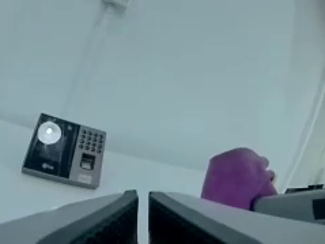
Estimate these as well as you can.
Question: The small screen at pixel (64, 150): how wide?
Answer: 8.6 centimeters

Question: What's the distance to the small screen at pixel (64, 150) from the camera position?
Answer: 40.2 centimeters

